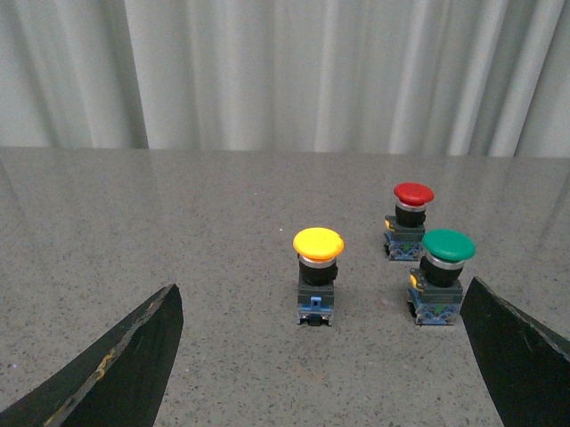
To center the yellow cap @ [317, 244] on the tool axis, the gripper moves 0.016 m right and 0.083 m down.
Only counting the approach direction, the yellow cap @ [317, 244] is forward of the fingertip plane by 0.148 m.
